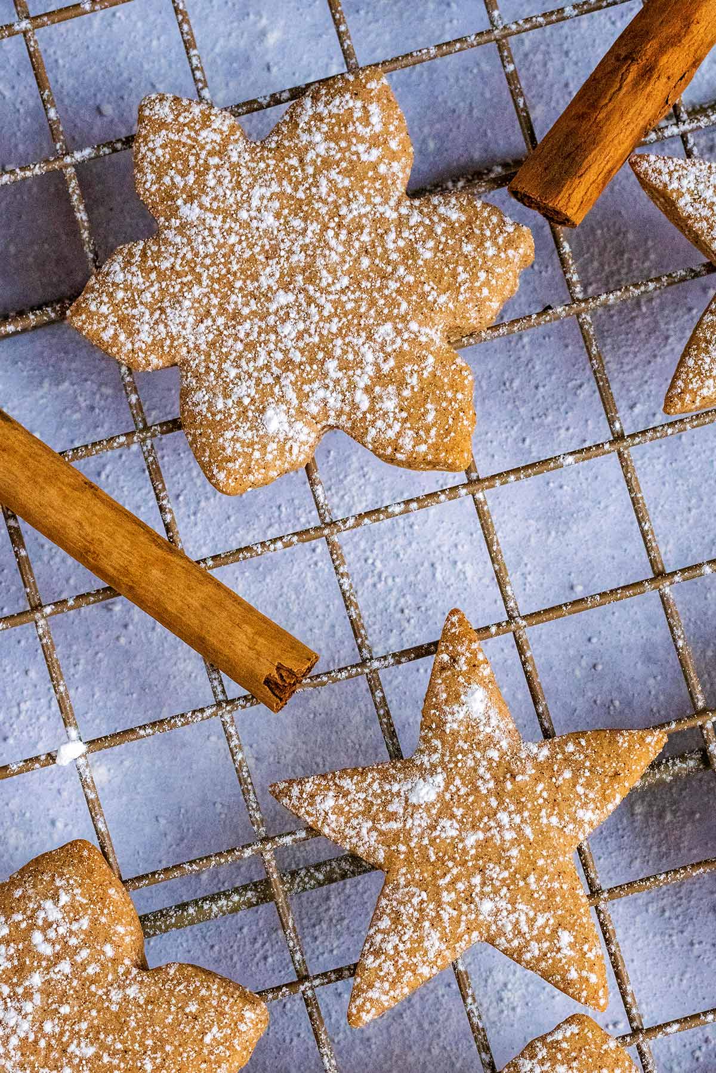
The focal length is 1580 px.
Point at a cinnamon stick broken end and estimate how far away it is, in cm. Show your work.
Pixel: (541, 205)
Opposite edges: (509, 185), (576, 227)
Size in the image = sqrt((576 - 509)**2 + (227 - 185)**2) = 79 px
Physical size ~ 1.3 cm
Distance = focal length * physical size / size in the image = 1580 * 1.3 / 79 = 26.0 cm
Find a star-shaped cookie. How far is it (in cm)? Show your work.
Pixel: (304, 284)
Opposite edges: (136, 188), (471, 378)
Size in the image = sqrt((471 - 136)**2 + (378 - 188)**2) = 385 px
Physical size ~ 6.4 cm
Distance = focal length * physical size / size in the image = 1580 * 6.4 / 385 = 26.3 cm
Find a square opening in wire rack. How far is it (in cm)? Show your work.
Pixel: (172, 796)
Opposite edges: (105, 811), (238, 783)
Size in the image = sqrt((238 - 105)**2 + (811 - 783)**2) = 136 px
Physical size ~ 2.6 cm
Distance = focal length * physical size / size in the image = 1580 * 2.6 / 136 = 30.2 cm
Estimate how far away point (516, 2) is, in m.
0.301
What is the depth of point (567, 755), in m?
0.263
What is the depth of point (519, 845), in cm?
26.1
